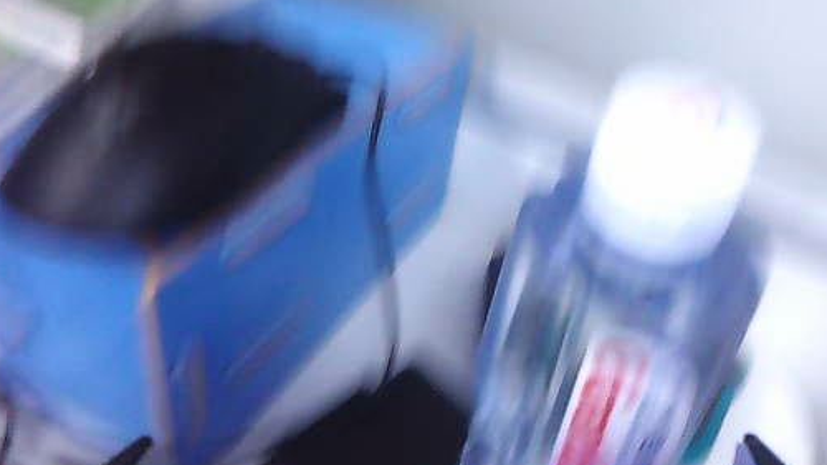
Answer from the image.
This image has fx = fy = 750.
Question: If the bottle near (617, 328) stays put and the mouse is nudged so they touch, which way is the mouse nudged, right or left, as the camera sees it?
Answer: Right.

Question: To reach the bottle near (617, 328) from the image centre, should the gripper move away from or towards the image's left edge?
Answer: Away from.

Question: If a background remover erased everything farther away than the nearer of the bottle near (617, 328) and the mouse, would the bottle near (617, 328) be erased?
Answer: No.

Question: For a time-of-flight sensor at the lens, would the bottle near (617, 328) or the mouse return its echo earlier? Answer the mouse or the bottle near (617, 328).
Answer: The bottle.

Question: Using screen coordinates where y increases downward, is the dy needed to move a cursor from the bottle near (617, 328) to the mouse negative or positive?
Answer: Negative.

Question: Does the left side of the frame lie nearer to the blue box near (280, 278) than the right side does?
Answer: Yes.

